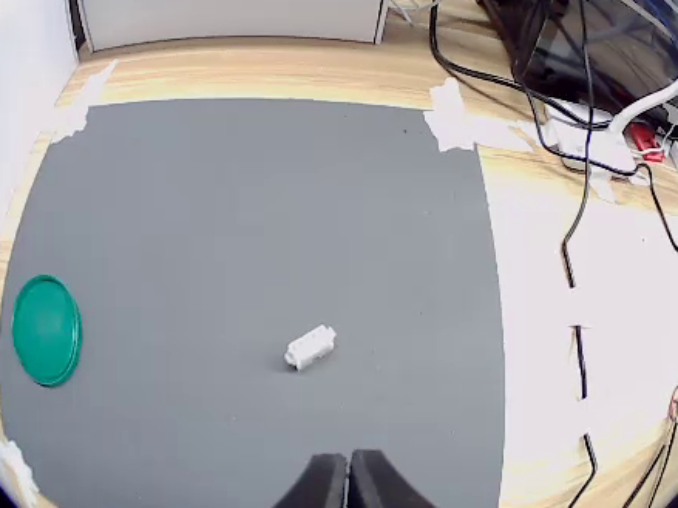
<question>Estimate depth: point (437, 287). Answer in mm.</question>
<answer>274 millimeters</answer>
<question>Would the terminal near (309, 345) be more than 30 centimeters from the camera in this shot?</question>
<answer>nope</answer>
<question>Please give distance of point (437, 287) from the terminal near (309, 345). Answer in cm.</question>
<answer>9.3 centimeters</answer>
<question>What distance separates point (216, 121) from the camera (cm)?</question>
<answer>32.7 centimeters</answer>
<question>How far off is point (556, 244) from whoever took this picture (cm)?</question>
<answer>29.7 centimeters</answer>
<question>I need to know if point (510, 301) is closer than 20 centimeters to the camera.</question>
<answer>nope</answer>
